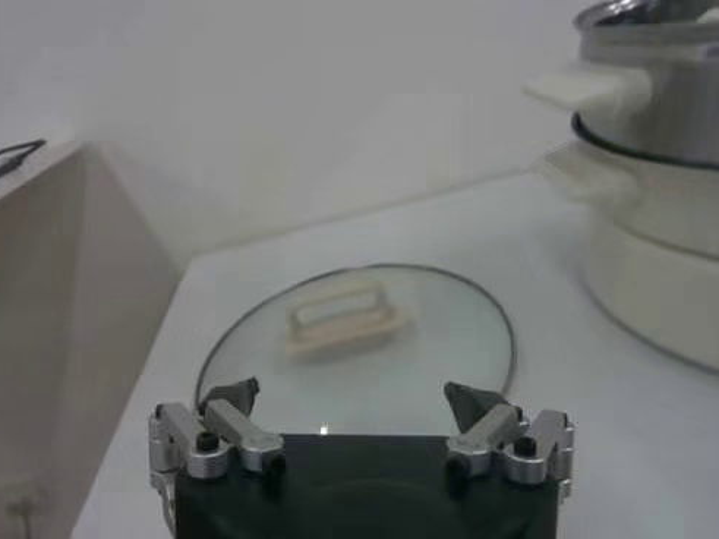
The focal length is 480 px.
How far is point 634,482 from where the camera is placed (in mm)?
280

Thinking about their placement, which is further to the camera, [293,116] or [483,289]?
[293,116]

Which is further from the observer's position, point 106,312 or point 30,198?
point 106,312

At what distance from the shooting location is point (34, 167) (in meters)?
0.490

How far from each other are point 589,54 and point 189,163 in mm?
483

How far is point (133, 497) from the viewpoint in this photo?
0.340 meters

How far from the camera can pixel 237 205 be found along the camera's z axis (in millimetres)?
660

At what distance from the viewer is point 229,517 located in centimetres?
12.2

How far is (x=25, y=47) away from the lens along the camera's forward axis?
536mm

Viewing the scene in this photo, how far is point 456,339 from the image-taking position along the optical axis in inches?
16.24

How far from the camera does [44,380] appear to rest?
769mm

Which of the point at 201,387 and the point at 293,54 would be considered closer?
the point at 201,387

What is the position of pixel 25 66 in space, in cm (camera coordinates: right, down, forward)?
(-39.6, -24.0, 54.6)

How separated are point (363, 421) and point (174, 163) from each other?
1.445ft

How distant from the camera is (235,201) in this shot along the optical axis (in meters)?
0.656

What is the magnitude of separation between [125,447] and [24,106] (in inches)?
17.71

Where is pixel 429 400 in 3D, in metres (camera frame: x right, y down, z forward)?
(0.052, 0.097, 0.361)

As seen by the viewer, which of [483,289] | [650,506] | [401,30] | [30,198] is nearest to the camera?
[650,506]

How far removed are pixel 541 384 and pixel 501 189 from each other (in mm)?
341

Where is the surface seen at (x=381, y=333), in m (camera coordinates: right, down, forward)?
(0.019, 0.057, 0.437)

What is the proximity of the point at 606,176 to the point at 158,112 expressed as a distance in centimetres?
51.0

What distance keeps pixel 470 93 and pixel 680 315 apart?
394mm

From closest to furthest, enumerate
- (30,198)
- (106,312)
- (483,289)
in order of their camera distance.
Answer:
(483,289) → (30,198) → (106,312)
